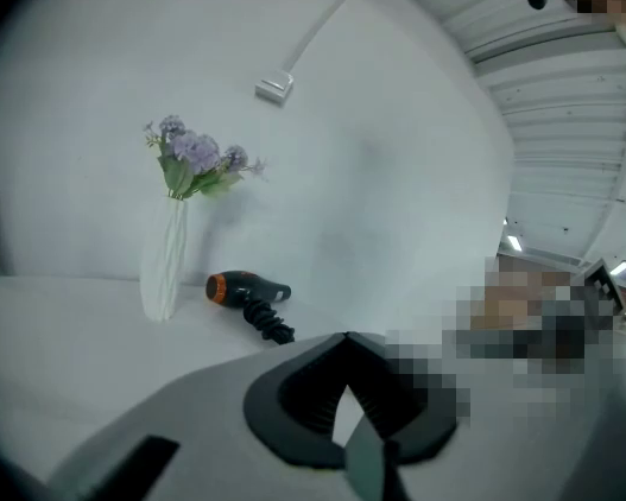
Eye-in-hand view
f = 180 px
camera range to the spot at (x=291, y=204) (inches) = 20
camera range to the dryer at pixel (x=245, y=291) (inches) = 15
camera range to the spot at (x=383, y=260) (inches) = 27
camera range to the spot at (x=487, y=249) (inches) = 41
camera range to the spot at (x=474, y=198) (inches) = 33
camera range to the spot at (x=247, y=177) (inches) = 18
